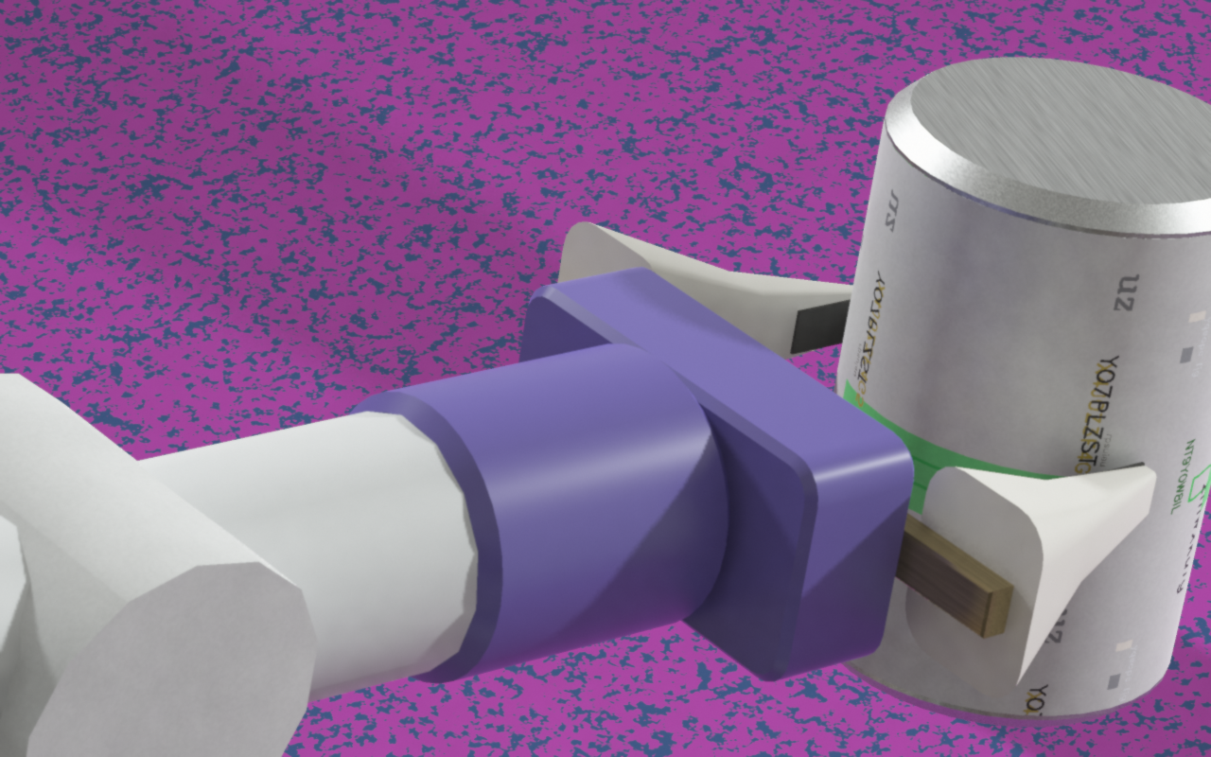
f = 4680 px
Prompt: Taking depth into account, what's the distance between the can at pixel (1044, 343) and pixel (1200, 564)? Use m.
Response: about 1.76 meters

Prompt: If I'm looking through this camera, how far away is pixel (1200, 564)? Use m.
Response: about 2.58 meters

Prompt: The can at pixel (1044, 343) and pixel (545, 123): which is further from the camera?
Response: pixel (545, 123)

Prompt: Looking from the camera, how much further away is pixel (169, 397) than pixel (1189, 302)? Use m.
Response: about 1.84 meters

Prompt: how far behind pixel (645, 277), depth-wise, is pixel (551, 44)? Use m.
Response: about 2.13 meters

